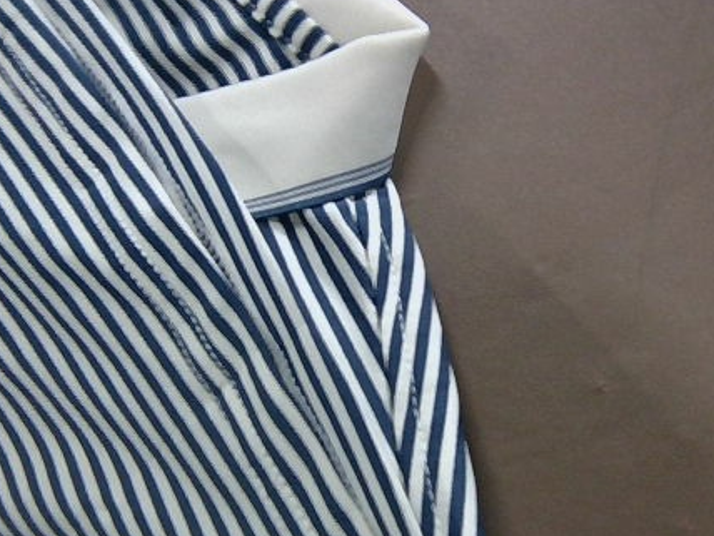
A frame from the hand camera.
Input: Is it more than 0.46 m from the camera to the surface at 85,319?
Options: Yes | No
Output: No
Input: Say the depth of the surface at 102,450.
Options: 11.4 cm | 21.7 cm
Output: 21.7 cm
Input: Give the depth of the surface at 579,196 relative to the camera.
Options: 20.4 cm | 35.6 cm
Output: 20.4 cm
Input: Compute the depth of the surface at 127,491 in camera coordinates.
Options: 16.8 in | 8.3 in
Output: 8.3 in
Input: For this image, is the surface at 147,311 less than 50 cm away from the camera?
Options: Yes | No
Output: Yes
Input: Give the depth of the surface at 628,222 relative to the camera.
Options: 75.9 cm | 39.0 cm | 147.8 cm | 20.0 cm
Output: 20.0 cm
